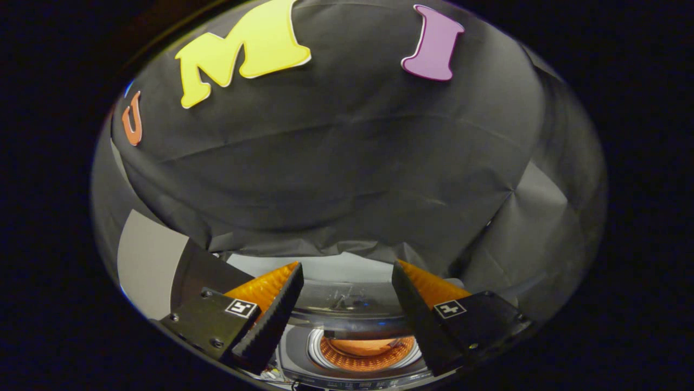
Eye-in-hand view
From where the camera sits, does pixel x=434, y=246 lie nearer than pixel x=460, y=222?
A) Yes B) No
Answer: B
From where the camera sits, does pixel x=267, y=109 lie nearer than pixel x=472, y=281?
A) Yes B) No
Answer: A
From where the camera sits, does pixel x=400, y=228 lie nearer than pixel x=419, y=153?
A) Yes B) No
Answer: B
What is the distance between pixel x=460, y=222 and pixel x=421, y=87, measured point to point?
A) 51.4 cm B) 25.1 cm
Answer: A
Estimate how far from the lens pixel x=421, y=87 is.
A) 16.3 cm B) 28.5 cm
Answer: B
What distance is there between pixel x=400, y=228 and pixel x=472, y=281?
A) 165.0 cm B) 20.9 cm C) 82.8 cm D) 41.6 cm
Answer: D
